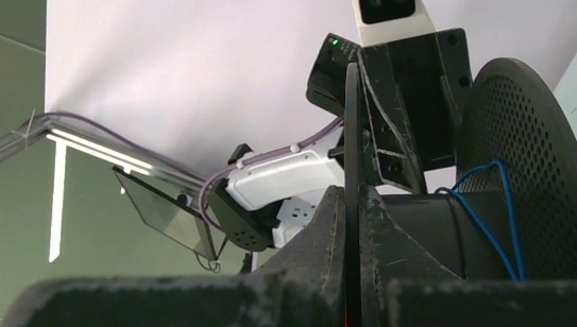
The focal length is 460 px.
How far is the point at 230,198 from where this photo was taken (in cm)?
59.5

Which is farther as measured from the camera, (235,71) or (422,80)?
(235,71)

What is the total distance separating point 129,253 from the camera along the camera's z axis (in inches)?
68.08

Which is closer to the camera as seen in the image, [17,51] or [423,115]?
[423,115]

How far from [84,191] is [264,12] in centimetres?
105.9

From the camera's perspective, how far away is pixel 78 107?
1.055 m

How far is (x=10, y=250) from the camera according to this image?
6.176ft

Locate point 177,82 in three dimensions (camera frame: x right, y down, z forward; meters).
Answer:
(-0.218, -0.166, 0.957)

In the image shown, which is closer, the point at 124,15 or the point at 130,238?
the point at 124,15

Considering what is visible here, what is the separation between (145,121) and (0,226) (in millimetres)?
1130

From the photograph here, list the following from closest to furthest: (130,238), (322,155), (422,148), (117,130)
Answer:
1. (422,148)
2. (322,155)
3. (117,130)
4. (130,238)

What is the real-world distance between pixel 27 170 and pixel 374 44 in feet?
5.267

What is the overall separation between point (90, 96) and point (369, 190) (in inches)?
39.78

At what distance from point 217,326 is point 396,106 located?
27.4cm

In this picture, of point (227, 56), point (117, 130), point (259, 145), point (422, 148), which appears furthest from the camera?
point (117, 130)

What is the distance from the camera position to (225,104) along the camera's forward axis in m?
0.952

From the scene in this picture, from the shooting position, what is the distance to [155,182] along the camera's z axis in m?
1.058

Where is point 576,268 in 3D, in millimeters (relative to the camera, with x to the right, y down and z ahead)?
(94, 35, 139)

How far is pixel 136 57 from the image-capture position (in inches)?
37.60

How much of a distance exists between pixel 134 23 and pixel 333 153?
0.608m

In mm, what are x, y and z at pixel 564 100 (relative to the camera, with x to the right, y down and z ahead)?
(421, -96, 639)

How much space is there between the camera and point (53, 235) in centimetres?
177.6

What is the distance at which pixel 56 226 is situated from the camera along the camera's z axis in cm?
174.8
